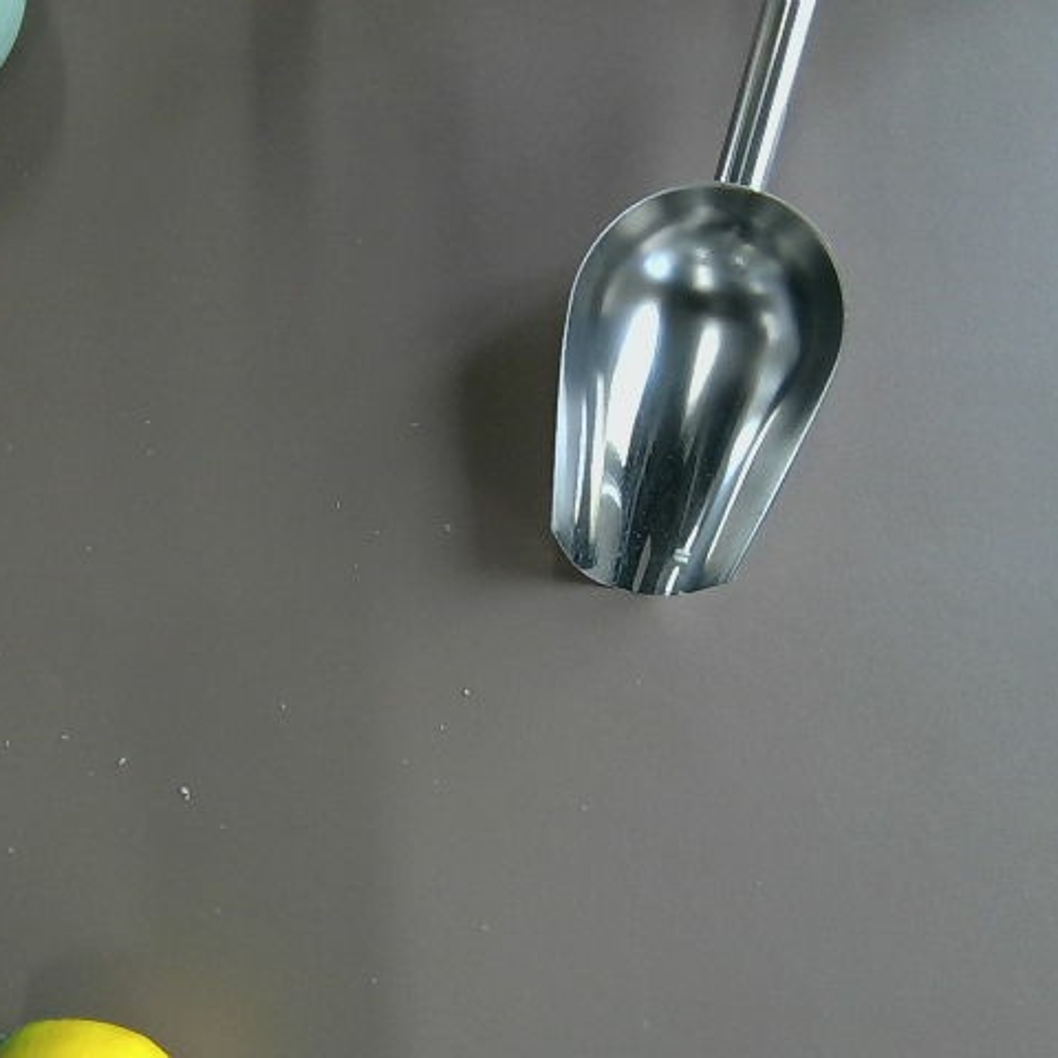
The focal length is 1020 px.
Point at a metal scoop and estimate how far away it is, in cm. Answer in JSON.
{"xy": [704, 320], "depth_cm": 37.2}
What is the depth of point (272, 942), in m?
0.380
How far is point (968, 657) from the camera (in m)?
0.380
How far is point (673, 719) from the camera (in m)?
0.382
